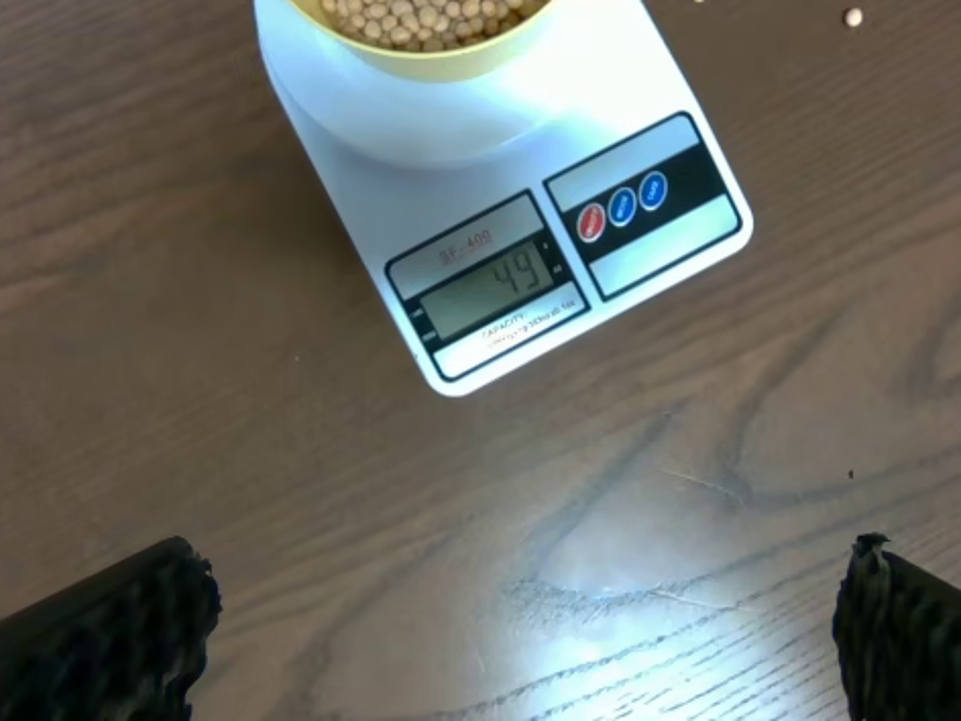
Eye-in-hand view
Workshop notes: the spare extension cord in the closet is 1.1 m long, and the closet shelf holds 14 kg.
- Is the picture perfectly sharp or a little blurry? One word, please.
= Blurry
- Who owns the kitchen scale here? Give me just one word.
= Unknown
- Which vertical way does the arm shift, in its camera's picture, to aim straight at the bowl at pixel x=426, y=64?
= up
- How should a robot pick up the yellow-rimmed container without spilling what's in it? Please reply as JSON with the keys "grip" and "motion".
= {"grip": "hold the sides gently but firmly", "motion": "lift slowly and keep it level"}
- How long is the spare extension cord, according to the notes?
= The spare extension cord is 1.1 m long.
